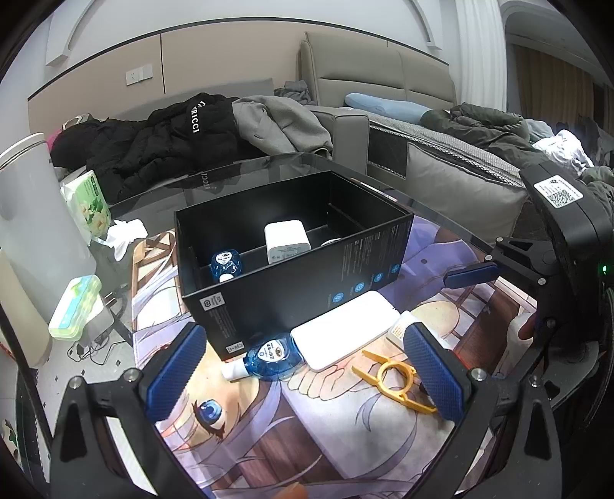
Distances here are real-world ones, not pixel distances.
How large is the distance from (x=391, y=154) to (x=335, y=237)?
91.9cm

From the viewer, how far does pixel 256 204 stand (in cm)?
23.2

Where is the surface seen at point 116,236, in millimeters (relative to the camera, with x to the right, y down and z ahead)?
(-285, -28, 271)

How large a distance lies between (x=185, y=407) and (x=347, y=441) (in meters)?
0.112

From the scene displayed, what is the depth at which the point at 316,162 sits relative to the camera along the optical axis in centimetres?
53.0

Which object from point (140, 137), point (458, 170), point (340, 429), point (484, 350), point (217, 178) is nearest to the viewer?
point (340, 429)

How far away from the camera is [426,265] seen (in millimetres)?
234

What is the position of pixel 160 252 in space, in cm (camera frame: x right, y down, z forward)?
(-18.8, -0.3, 26.6)

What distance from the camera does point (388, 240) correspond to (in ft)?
0.571

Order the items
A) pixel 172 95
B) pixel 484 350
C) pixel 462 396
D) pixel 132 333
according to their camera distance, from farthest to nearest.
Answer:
pixel 172 95, pixel 132 333, pixel 484 350, pixel 462 396

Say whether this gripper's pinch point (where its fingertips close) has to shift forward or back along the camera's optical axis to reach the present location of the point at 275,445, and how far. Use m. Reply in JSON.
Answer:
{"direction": "back", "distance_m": 0.021}

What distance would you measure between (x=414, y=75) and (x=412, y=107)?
2.615 ft

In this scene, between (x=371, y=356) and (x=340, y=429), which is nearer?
(x=340, y=429)

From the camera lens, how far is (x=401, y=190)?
3.254 ft

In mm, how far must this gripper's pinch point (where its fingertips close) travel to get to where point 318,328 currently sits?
49

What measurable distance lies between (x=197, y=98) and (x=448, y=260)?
3.076 ft

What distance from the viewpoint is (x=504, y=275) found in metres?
0.149

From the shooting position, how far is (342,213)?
25.9 centimetres

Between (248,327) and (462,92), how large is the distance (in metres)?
2.906

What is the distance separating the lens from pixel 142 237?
295 mm

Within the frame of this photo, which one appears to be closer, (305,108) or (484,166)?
(484,166)

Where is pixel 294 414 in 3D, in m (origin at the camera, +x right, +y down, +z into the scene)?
(-0.007, 0.103, 0.127)

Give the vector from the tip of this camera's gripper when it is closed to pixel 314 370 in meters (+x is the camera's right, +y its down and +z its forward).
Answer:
(0.006, 0.045, 0.019)

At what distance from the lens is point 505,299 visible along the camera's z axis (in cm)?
18.6

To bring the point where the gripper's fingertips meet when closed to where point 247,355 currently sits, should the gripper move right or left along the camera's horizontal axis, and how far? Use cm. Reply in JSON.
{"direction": "left", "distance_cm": 4.0}

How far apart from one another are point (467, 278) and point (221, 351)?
212mm
